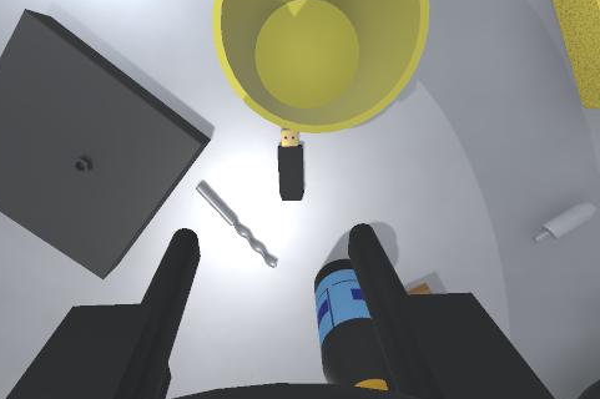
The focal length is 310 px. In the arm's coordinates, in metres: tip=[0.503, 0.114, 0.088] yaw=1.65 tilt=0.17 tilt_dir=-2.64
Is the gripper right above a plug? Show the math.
Plug: pixel (291, 166)
Where the gripper would land: (283, 168)
Error right in the image ≈ 0.005 m
Error up in the image ≈ 0.002 m
Image right, in the arm's axes = (cos(yaw), sin(yaw)) = (cos(1.65), sin(1.65)) = (-0.079, 0.997)
Image up, in the arm's axes = (-sin(yaw), cos(yaw)) = (-0.997, -0.079)
Move = error right × image right + error up × image up = 0.005 × (-0.079, 0.997) + 0.002 × (-0.997, -0.079) = (-0.002, 0.005) m
Target = tip + move = (0.503, 0.114) + (-0.002, 0.005) = (0.501, 0.119) m
Distance to move = √((-0.002)² + 0.005²) = 0.005 m
Lined up (within 0.02 m)? 0.005 < 0.02, so yes
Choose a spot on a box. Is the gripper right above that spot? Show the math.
Box: pixel (64, 124)
Where the gripper would land: (283, 168)
Error right in the image ≈ -0.146 m
Error up in the image ≈ 0.037 m
Image right, in the arm's axes = (cos(yaw), sin(yaw)) = (cos(1.65), sin(1.65)) = (-0.079, 0.997)
Image up, in the arm's axes = (-sin(yaw), cos(yaw)) = (-0.997, -0.079)
Move = error right × image right + error up × image up = -0.146 × (-0.079, 0.997) + 0.037 × (-0.997, -0.079) = (-0.025, -0.148) m
Target = tip + move = (0.503, 0.114) + (-0.025, -0.148) = (0.478, -0.034) m
Distance to move = √((-0.025)² + (-0.148)²) = 0.150 m
Lined up (within 0.02 m)? 0.150 ≥ 0.02, so no
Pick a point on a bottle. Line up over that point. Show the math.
Bottle: pixel (346, 329)
Where the gripper would land: (283, 168)
Error right in the image ≈ 0.037 m
Error up in the image ≈ -0.080 m
Image right, in the arm's axes = (cos(yaw), sin(yaw)) = (cos(1.65), sin(1.65)) = (-0.079, 0.997)
Image up, in the arm's axes = (-sin(yaw), cos(yaw)) = (-0.997, -0.079)
Move = error right × image right + error up × image up = 0.037 × (-0.079, 0.997) + (-0.080) × (-0.997, -0.079) = (0.077, 0.043) m
Target = tip + move = (0.503, 0.114) + (0.077, 0.043) = (0.580, 0.157) m
Distance to move = √(0.077² + 0.043²) = 0.088 m
Lined up before moving (within 0.02 m)? 0.088 ≥ 0.02, so no
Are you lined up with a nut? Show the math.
Nut: pixel (79, 167)
Where the gripper would land: (283, 168)
Error right in the image ≈ -0.140 m
Error up in the image ≈ 0.007 m
Image right, in the arm's axes = (cos(yaw), sin(yaw)) = (cos(1.65), sin(1.65)) = (-0.079, 0.997)
Image up, in the arm's axes = (-sin(yaw), cos(yaw)) = (-0.997, -0.079)
Move = error right × image right + error up × image up = -0.140 × (-0.079, 0.997) + 0.007 × (-0.997, -0.079) = (0.004, -0.140) m
Target = tip + move = (0.503, 0.114) + (0.004, -0.140) = (0.507, -0.026) m
Distance to move = √(0.004² + (-0.140)²) = 0.140 m
Lined up (within 0.02 m)? 0.140 ≥ 0.02, so no
